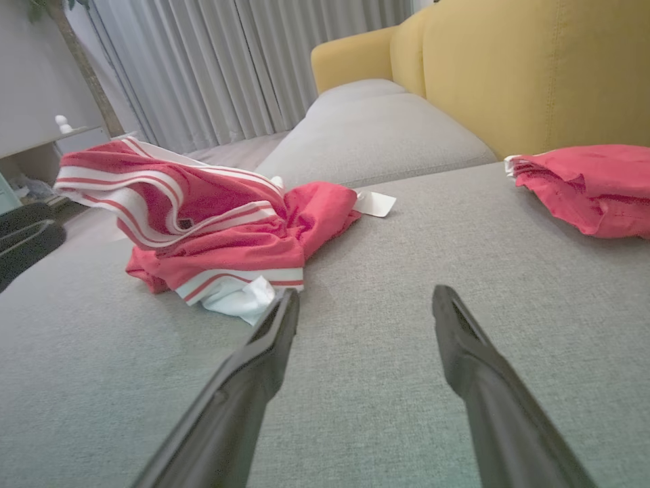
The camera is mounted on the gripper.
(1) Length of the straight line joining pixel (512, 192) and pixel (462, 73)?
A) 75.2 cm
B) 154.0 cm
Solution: A
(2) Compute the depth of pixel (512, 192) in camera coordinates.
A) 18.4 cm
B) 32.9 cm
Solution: B
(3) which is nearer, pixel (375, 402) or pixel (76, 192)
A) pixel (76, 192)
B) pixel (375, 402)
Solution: B
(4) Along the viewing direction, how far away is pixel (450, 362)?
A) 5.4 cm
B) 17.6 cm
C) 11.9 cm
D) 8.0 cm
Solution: D
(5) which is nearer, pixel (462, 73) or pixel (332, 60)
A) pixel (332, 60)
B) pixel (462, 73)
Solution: B
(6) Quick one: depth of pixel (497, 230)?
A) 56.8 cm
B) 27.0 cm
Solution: B
